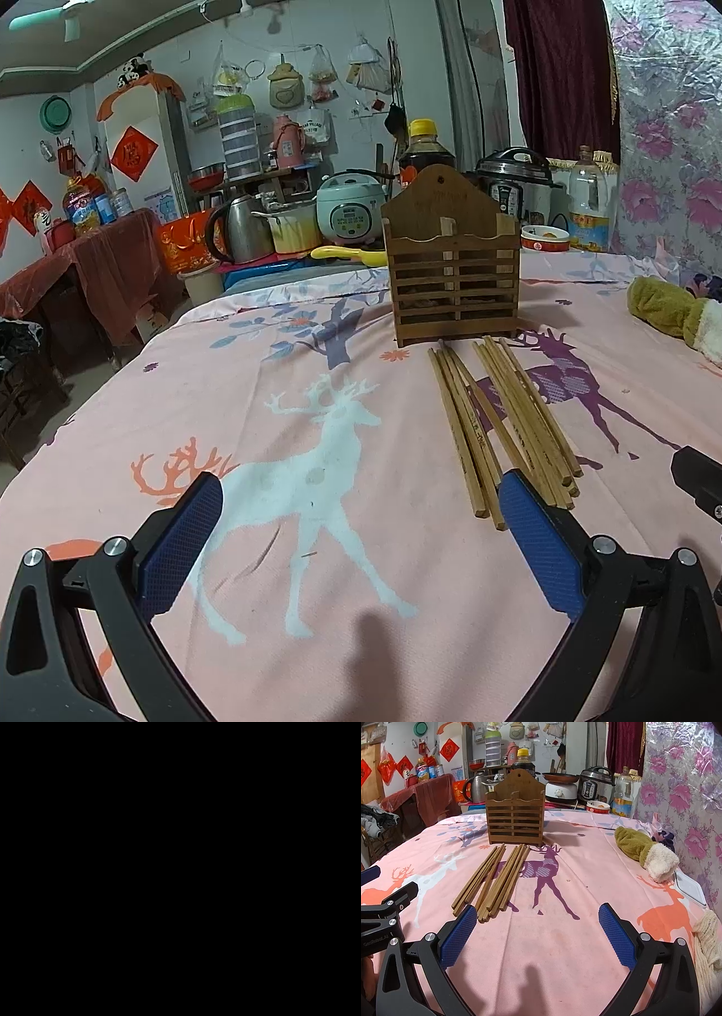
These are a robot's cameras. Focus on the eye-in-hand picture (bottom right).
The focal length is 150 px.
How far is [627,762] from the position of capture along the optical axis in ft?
2.030

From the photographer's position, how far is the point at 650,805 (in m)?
0.504

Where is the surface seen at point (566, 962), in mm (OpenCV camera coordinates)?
(28, 103, 140)

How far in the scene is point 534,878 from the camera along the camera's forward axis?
0.858 ft

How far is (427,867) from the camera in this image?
26.9 centimetres

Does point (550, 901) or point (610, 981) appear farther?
point (550, 901)

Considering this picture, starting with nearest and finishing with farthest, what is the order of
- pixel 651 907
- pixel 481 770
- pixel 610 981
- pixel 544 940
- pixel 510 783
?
1. pixel 610 981
2. pixel 544 940
3. pixel 651 907
4. pixel 510 783
5. pixel 481 770

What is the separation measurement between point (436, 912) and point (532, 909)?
0.491 feet

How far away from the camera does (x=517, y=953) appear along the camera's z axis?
5.82 inches

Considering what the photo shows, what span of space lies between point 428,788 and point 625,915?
203.3 cm

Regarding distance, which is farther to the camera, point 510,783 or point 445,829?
point 445,829

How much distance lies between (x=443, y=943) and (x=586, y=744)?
2.478 meters

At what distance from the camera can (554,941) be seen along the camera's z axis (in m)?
0.163

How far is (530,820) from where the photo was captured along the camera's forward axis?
344mm

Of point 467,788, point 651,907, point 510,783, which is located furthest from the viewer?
point 467,788

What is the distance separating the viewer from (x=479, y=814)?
592 mm

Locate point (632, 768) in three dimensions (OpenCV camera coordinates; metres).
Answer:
(0.450, -0.483, 0.500)

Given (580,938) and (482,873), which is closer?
(580,938)

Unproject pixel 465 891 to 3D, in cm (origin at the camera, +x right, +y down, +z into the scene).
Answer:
(-12.5, 3.7, 21.9)

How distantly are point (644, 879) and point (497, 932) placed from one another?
0.288 m

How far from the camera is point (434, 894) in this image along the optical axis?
20.9 cm

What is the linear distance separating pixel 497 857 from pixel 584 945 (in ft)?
0.787
